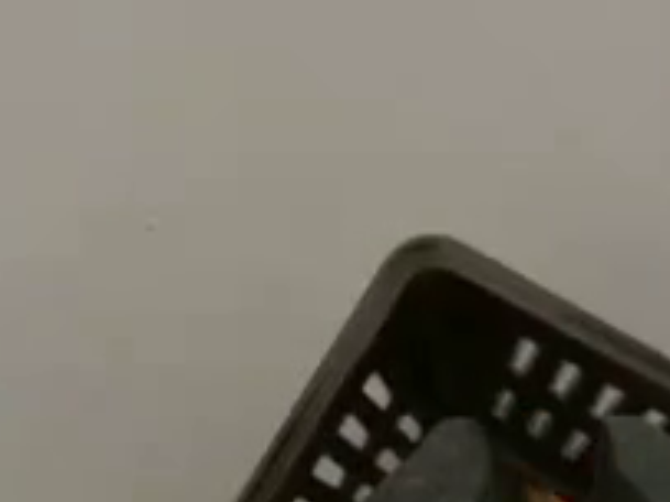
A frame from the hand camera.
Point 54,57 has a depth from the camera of 22.6 centimetres.
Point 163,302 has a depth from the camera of 20.8 centimetres.
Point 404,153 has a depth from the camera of 21.3 centimetres.
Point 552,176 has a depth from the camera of 20.8 centimetres.
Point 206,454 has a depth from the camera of 19.9 centimetres.
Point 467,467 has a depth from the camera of 9.0 centimetres.
